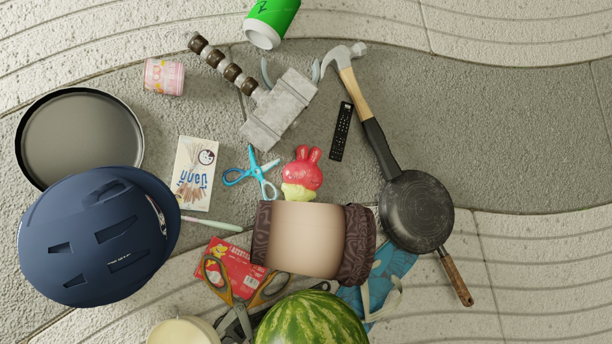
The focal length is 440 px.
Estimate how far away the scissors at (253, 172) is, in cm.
94.3
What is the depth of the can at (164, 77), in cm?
88.2
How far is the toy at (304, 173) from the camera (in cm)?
95.6
